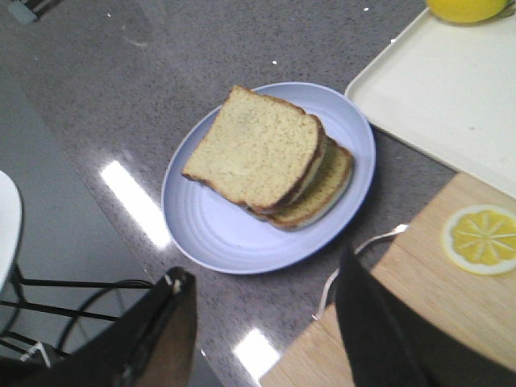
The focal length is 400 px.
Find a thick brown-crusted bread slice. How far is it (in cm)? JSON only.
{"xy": [260, 152], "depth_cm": 37.1}
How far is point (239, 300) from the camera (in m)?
0.367
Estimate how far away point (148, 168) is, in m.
0.500
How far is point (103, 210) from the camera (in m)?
0.492
